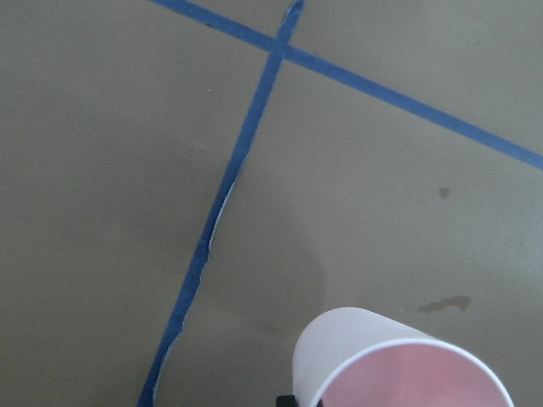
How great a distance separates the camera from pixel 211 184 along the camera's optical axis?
25.7 centimetres

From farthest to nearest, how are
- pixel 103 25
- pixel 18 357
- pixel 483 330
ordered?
pixel 483 330 > pixel 103 25 > pixel 18 357

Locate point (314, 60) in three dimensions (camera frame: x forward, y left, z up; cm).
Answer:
(27.4, -2.9, 9.8)

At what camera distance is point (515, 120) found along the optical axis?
29.9 centimetres

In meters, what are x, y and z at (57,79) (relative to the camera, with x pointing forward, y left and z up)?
(0.244, 0.131, 0.076)

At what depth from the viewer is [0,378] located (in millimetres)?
228

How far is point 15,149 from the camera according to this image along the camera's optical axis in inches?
9.37

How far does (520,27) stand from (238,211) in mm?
259

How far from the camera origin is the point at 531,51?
0.306 m

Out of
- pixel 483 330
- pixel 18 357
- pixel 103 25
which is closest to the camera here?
pixel 18 357

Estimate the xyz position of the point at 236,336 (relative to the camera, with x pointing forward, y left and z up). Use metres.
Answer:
(0.253, 0.022, -0.085)

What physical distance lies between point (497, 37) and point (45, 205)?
0.337 m

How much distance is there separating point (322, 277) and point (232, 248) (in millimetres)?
63

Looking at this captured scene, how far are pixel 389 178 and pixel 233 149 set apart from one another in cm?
11.0

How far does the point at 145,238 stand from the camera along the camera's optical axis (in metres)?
0.248

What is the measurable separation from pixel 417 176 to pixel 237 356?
17.3cm

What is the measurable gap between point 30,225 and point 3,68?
9.6cm

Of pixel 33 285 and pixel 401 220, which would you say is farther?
pixel 401 220

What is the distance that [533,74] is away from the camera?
0.999 ft

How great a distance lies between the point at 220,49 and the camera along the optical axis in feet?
0.863

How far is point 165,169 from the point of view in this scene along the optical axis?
252 millimetres

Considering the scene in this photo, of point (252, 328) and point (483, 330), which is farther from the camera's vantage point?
point (483, 330)
